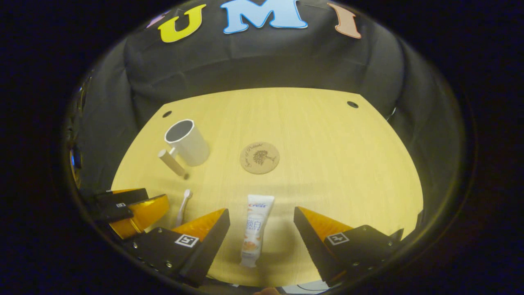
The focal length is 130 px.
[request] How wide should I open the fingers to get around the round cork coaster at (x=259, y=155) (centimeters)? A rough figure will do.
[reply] 9
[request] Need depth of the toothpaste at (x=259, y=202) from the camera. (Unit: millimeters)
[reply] 207
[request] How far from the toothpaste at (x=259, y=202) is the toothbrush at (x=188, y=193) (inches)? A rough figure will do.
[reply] 6
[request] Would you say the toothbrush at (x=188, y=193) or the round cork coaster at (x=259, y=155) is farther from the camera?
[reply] round cork coaster
